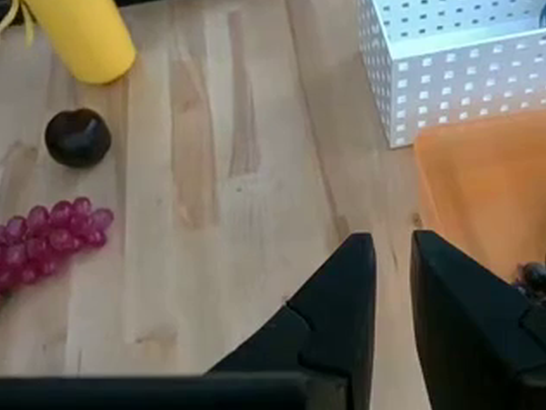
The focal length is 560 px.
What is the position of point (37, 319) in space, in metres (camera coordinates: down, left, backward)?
(0.094, 0.193, -0.502)

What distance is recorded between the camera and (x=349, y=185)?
0.519 meters

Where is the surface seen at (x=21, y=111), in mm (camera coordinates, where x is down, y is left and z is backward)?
(-101, 265, -633)

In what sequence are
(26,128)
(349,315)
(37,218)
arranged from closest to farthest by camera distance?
(349,315) < (37,218) < (26,128)

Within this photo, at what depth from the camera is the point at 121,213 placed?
544mm

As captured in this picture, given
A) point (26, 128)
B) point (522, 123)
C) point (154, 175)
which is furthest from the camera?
point (26, 128)

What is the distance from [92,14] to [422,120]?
0.329 meters

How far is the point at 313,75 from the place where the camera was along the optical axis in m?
0.597

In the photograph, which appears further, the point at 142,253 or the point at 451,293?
the point at 142,253

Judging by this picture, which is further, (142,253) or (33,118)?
(33,118)

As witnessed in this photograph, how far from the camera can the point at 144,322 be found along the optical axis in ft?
1.590

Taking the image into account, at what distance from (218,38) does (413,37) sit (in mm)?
222

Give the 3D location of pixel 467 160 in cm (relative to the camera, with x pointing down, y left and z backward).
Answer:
(-4.1, -17.8, -49.5)

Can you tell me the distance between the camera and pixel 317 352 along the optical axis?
6.4 centimetres

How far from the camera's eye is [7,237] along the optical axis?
506 millimetres

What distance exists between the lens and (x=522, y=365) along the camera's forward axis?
5.9 cm

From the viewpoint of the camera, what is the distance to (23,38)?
69.7 centimetres

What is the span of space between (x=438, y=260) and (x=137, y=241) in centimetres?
46.0

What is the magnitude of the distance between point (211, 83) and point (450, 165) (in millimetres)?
271

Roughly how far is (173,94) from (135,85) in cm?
4.8

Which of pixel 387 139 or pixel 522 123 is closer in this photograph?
pixel 522 123

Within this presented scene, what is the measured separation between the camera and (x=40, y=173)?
0.584m
